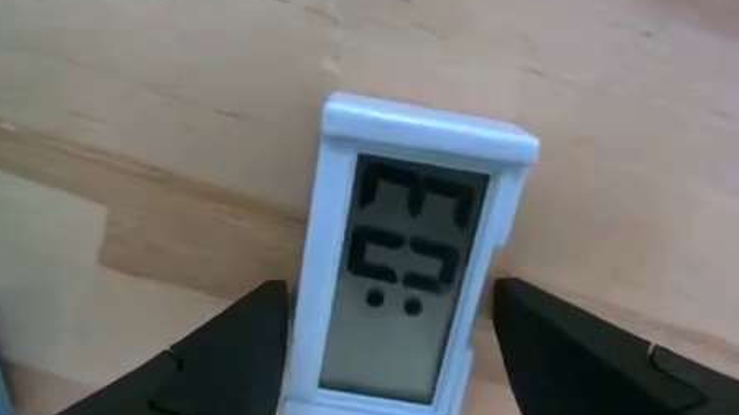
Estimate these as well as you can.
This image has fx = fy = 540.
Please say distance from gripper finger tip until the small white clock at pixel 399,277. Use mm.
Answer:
Roughly 18 millimetres.
